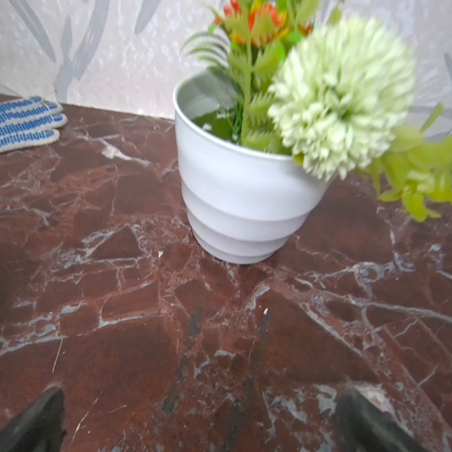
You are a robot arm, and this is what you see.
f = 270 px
Input: Is the flower pot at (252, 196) inside 20 cm of the manipulator's finger tips?
A) Yes
B) No
Output: A) Yes
